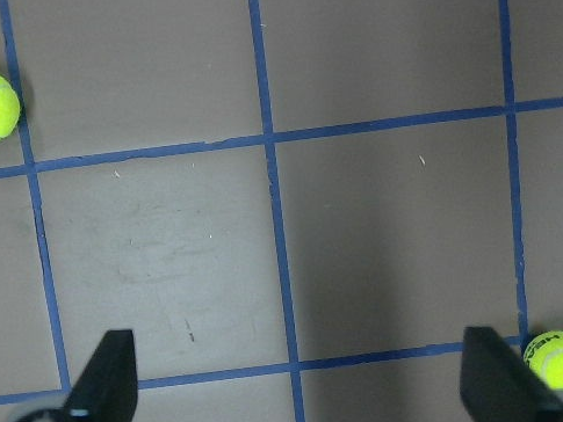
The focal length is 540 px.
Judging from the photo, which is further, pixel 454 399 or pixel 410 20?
pixel 454 399

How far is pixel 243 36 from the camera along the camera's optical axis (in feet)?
1.713

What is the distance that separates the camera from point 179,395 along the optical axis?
0.562 m

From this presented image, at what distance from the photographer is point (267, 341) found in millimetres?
559

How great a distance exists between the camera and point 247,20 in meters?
0.520

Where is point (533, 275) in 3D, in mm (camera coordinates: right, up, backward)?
(256, -66, -564)

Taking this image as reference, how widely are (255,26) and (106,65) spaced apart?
15.0cm

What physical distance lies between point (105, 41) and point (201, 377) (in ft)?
1.150

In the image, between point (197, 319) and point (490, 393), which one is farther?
point (197, 319)

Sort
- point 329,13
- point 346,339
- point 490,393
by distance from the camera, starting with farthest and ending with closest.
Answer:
point 346,339, point 329,13, point 490,393

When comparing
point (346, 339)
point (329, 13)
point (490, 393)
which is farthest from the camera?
point (346, 339)

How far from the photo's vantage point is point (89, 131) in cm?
52.5

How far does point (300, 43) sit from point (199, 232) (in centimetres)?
21.0

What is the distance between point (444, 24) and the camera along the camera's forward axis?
530mm

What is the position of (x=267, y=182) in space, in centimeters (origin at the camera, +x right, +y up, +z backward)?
(-1.4, 2.8, -54.0)

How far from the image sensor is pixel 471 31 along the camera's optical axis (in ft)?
1.745

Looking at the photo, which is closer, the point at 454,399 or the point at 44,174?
the point at 44,174

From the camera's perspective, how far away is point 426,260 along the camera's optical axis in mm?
557

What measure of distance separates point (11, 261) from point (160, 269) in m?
0.151

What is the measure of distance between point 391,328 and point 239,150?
0.786 feet

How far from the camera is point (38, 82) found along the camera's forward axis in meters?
0.518

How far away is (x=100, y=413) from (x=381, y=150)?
0.462m

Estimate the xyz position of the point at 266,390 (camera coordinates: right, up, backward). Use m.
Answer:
(-0.016, -0.186, -0.565)
